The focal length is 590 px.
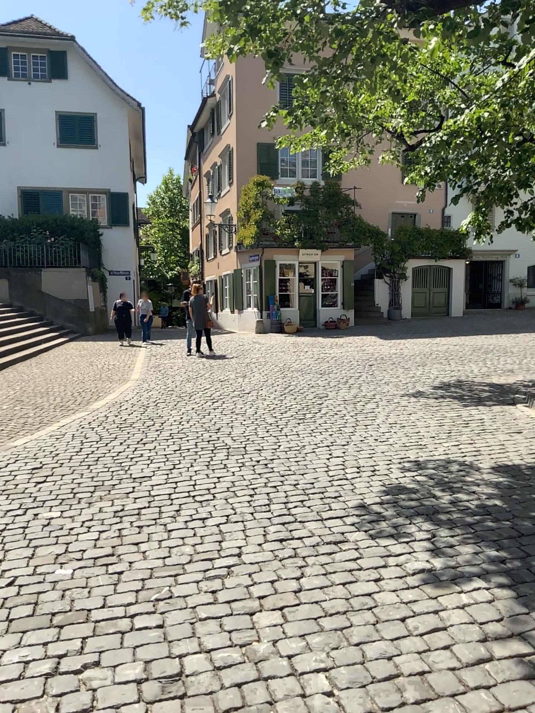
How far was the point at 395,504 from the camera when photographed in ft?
13.7

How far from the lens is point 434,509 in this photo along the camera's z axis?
4.06m

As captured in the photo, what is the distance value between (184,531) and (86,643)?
4.05ft

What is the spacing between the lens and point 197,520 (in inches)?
159

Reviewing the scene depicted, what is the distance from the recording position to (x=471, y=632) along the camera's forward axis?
2.71 metres

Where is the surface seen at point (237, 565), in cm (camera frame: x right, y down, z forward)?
(-18, 121, 340)

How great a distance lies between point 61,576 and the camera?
3305mm

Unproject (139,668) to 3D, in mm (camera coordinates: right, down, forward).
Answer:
(-546, 1327, 2504)

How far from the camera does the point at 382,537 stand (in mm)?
3709

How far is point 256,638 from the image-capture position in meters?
2.69

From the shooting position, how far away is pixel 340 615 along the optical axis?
2.86 metres

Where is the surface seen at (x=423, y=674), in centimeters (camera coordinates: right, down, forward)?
(63, 131, 243)

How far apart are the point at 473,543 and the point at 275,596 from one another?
1.33m

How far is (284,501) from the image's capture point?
4.30m
